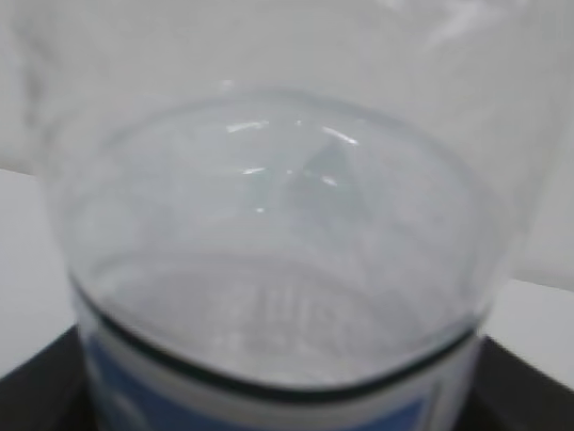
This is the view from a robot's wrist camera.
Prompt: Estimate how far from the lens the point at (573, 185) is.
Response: 41.3 cm.

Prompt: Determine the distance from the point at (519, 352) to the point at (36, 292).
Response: 33.5 cm.

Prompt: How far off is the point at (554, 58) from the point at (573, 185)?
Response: 10.4 cm.

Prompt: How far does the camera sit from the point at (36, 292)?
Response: 37.1 cm.

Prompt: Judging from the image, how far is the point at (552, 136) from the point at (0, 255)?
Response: 42.5 cm.

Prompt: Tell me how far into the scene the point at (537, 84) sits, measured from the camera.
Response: 37.7 cm.

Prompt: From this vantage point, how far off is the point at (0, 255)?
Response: 40.2 cm.

